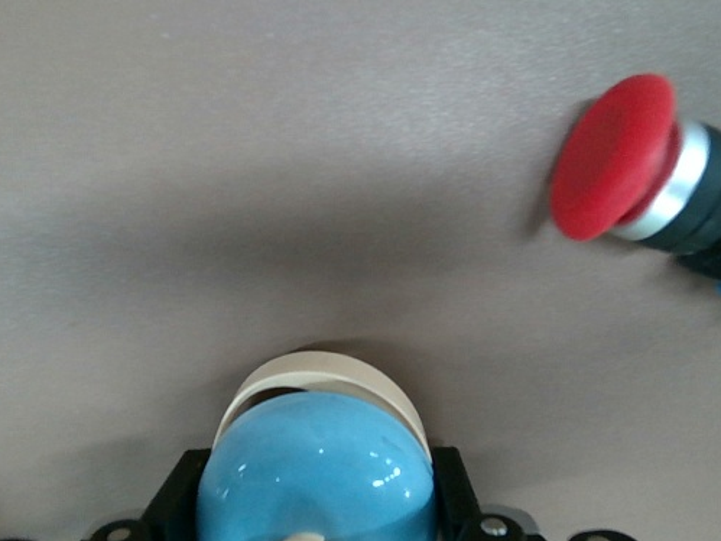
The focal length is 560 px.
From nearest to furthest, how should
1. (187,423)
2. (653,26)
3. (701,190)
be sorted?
1. (701,190)
2. (653,26)
3. (187,423)

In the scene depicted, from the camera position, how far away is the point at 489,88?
139 mm

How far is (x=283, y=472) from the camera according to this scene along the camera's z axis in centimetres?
11.9

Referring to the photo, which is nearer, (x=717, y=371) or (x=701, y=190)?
(x=701, y=190)

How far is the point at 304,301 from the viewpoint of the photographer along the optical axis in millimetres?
150

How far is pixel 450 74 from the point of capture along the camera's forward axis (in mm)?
139

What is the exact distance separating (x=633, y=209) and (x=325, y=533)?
9.3cm

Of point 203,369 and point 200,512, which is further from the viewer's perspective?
point 203,369

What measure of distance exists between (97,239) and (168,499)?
0.229 feet

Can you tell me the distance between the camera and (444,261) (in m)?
0.147

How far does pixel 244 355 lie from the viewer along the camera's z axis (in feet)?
0.503

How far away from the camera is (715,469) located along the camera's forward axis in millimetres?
155

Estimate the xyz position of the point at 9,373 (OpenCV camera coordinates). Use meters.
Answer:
(-0.100, 0.029, 0.157)

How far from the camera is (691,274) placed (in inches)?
5.74

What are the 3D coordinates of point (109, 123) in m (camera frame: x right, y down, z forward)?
(-0.065, -0.038, 0.143)

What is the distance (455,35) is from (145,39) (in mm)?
78

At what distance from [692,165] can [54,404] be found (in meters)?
0.171

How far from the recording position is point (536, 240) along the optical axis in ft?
0.477

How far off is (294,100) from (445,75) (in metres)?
0.038

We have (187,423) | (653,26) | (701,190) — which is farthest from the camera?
(187,423)

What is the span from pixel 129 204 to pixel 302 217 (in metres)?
0.046

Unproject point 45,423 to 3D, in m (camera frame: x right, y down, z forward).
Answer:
(-0.091, 0.044, 0.159)
